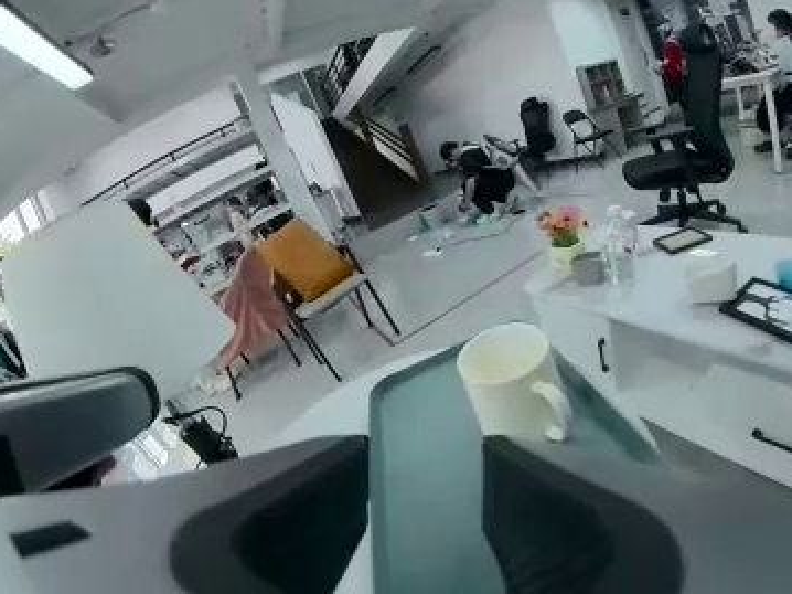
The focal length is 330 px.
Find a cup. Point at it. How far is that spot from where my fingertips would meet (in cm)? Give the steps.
Where the fingertips would meet: at (400, 429), depth ≈ 10.7 cm
Cup: at (510, 380), depth ≈ 24.5 cm
Ahead = object depth - fingertip depth = 24.5 - 10.7 = 13.8 cm
Right of the fingertips ≈ 7.6 cm
Down from the fingertips ≈ 3.0 cm
Distance = √(ahead² + right² + down²) = √(13.8² + 7.6² + 3.0²) = 16.0 cm
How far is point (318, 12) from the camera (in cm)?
307.7
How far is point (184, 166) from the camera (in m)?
2.859
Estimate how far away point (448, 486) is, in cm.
27.4
